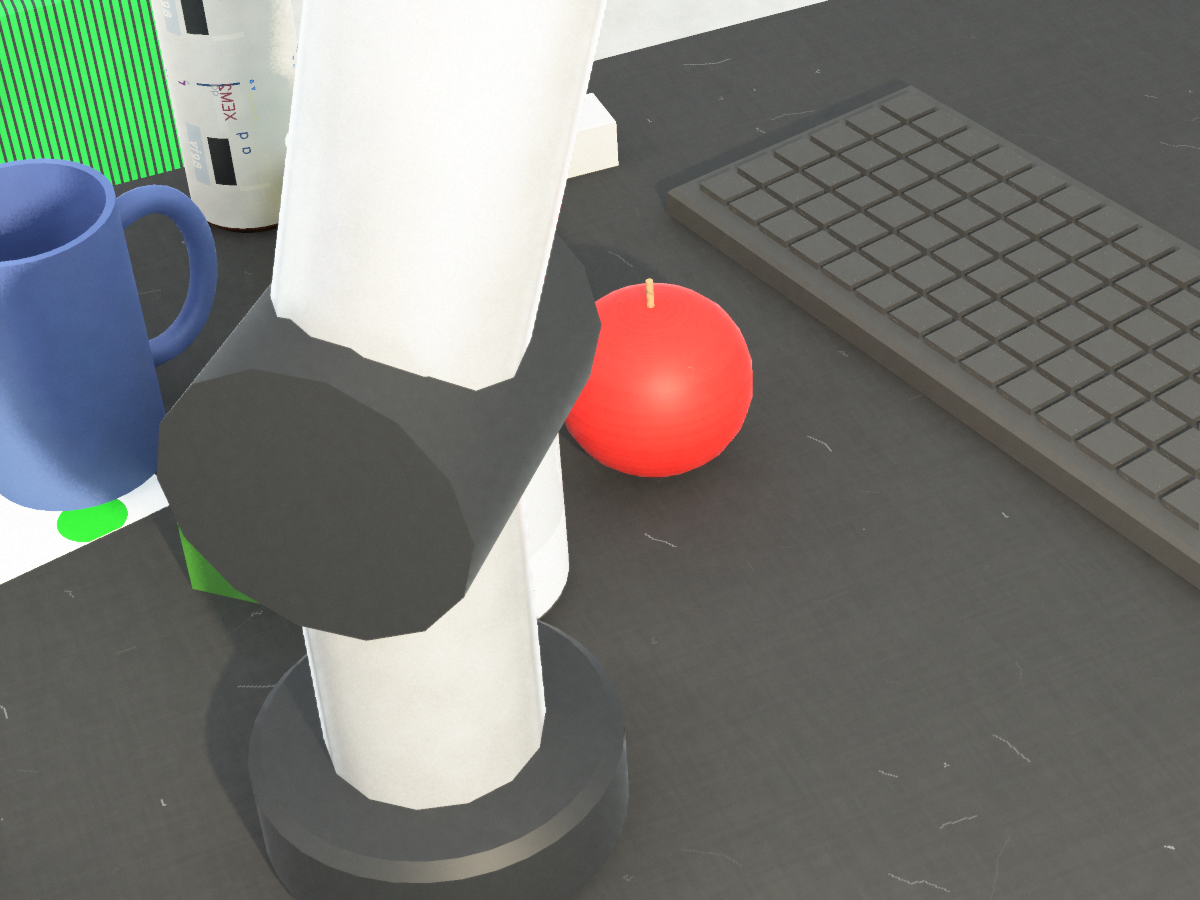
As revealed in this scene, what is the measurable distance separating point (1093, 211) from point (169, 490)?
44.3cm

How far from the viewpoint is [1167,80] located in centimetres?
93.6

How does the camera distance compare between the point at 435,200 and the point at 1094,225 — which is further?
the point at 1094,225

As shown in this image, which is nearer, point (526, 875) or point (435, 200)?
point (435, 200)

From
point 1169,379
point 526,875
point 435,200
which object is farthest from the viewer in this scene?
point 1169,379

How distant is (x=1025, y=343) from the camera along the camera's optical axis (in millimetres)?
768

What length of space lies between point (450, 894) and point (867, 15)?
55.0 centimetres

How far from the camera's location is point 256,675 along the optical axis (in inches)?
26.88

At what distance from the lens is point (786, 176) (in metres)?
0.86

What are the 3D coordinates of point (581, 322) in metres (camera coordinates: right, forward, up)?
(-0.005, 0.548, 0.032)

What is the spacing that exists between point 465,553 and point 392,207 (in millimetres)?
86

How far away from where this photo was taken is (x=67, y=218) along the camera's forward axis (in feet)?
2.45

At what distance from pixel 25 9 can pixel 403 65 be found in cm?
193.4

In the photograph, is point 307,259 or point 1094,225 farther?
point 1094,225

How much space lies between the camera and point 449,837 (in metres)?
0.58

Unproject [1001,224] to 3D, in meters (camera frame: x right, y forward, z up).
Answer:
(0.154, 0.827, 0.086)

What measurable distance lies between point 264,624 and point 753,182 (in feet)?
0.94

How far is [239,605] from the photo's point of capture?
0.71m

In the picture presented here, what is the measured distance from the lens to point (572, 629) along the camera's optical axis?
0.69 metres

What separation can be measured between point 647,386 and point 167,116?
1781 mm

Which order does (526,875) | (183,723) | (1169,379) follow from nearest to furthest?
(526,875)
(183,723)
(1169,379)

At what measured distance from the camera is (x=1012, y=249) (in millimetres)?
816

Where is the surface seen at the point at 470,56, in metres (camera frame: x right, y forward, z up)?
(-0.026, 0.432, 0.079)
